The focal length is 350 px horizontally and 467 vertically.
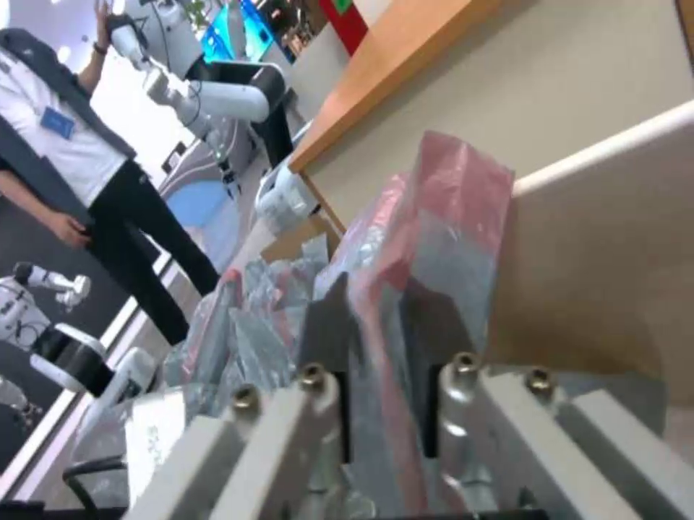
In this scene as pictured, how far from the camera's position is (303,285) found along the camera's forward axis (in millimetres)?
982

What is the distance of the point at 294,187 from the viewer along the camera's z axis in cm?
183.3

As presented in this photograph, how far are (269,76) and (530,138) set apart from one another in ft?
5.951

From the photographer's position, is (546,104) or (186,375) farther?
(186,375)

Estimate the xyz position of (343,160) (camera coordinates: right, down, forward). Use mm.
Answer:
(-5, -94, 435)

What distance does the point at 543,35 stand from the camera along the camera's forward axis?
0.908ft

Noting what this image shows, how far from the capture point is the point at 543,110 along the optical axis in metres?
0.312

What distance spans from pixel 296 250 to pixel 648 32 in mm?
1002

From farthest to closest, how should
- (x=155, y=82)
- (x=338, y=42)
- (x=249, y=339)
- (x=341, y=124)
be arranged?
(x=155, y=82), (x=338, y=42), (x=249, y=339), (x=341, y=124)

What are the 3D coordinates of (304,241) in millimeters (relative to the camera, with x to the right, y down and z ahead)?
(-139, -51, 1142)

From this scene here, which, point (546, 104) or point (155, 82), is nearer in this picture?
point (546, 104)

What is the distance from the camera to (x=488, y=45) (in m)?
0.296

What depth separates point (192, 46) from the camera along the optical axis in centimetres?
178.0

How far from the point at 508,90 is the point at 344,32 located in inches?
27.05

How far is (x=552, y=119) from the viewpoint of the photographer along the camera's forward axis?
12.39 inches

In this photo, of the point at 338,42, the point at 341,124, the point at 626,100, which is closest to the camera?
the point at 626,100

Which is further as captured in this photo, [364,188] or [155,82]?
[155,82]

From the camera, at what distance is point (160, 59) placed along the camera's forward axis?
1.717 meters

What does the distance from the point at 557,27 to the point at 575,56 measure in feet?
0.080

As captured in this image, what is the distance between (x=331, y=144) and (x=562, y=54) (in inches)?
9.30

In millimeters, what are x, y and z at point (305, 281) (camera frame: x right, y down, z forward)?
(-118, 39, 983)

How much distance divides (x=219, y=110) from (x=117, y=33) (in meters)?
0.479

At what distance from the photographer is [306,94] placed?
3.726 ft
